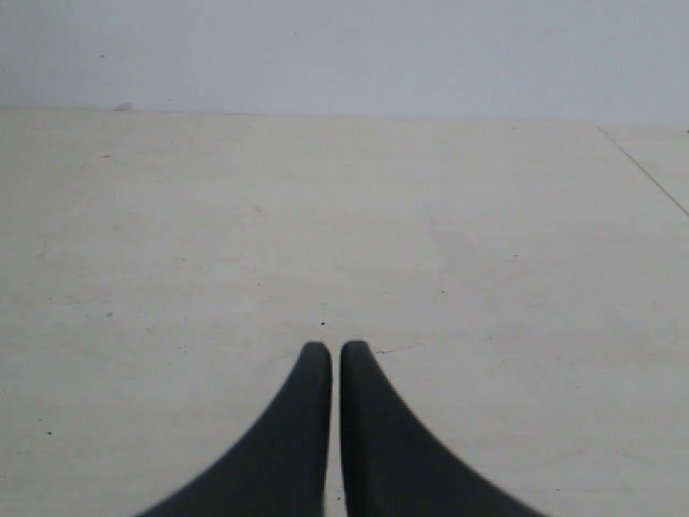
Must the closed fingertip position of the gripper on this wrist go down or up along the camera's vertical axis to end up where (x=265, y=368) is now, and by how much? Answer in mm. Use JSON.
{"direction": "down", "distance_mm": 53}

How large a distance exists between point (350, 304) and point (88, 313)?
0.609 feet

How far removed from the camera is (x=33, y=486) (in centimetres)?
27.3

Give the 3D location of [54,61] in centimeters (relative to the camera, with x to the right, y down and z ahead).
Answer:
(-34.4, -20.8, 63.8)

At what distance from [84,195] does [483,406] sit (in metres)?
0.403

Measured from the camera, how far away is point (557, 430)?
12.33 inches

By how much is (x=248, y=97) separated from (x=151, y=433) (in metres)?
0.471

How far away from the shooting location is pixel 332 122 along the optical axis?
26.70 inches

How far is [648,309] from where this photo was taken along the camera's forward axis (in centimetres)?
40.5

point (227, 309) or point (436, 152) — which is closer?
point (227, 309)

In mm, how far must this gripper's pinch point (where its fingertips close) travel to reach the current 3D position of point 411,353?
247

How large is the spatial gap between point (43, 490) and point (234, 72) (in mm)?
506

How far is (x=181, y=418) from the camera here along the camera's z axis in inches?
12.19

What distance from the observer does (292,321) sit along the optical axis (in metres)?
0.378

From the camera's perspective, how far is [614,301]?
0.412m

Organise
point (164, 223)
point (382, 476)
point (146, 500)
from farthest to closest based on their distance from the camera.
point (164, 223) → point (146, 500) → point (382, 476)

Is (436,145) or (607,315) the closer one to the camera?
(607,315)

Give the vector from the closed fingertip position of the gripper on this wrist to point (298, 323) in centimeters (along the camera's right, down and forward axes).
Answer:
(-3.1, 3.0, 25.6)

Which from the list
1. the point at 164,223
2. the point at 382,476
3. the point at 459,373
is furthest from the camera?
the point at 164,223

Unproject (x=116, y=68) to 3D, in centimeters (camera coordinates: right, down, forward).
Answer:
(-27.3, -20.3, 64.6)

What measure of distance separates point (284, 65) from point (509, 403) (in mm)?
481

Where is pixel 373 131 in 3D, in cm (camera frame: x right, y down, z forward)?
(3.7, -13.0, 65.8)

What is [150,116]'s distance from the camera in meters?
0.667

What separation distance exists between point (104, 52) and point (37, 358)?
0.424 metres

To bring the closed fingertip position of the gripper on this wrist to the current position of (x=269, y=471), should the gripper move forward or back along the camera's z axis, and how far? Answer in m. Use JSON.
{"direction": "back", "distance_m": 0.052}

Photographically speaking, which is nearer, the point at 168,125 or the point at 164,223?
the point at 164,223

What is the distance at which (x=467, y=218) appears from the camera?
50.3 cm
